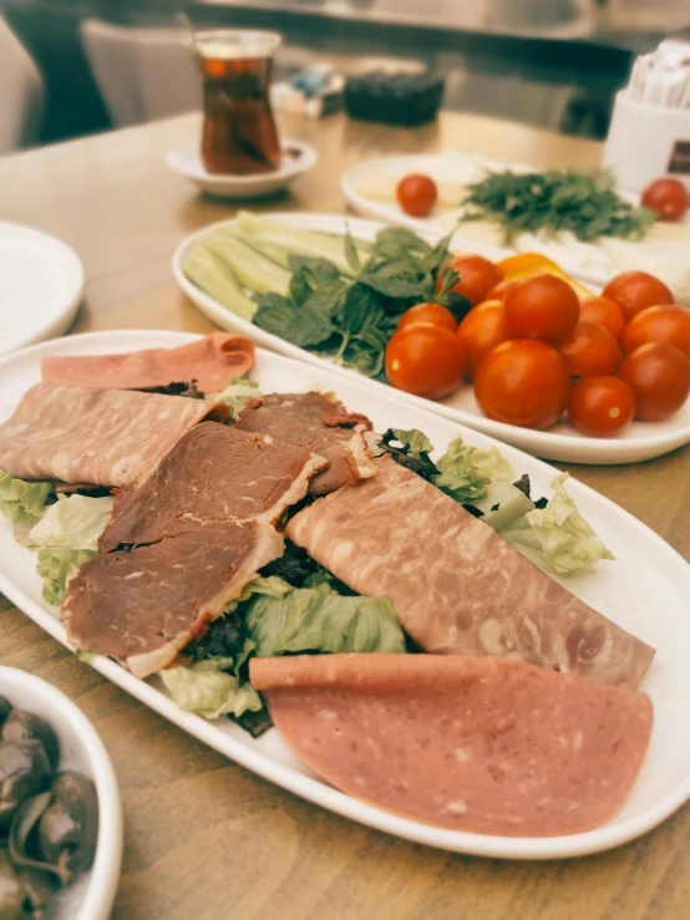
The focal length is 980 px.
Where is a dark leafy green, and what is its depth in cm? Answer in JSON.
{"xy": [556, 204], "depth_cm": 56.1}
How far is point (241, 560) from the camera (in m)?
0.337
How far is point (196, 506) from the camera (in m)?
0.358
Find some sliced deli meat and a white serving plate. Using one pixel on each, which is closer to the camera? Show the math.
Sliced deli meat: pixel (463, 737), depth ~ 31.2 cm
White serving plate: pixel (243, 183), depth ~ 60.9 cm
Depths: 31.2 < 60.9
Answer: sliced deli meat
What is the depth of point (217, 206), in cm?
63.9
